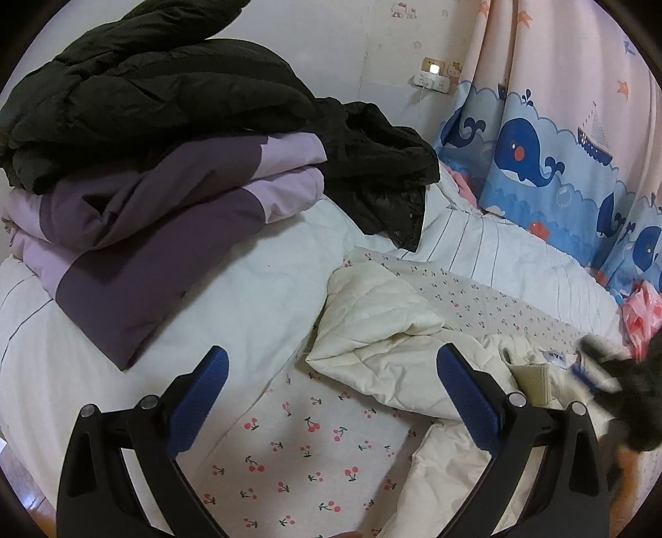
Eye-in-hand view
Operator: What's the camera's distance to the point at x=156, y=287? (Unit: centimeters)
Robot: 13
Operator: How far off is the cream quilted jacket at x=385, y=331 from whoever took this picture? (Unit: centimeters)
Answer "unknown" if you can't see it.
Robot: 26
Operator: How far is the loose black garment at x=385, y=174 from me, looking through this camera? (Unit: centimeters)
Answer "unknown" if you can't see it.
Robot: 50
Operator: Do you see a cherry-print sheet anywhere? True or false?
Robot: True
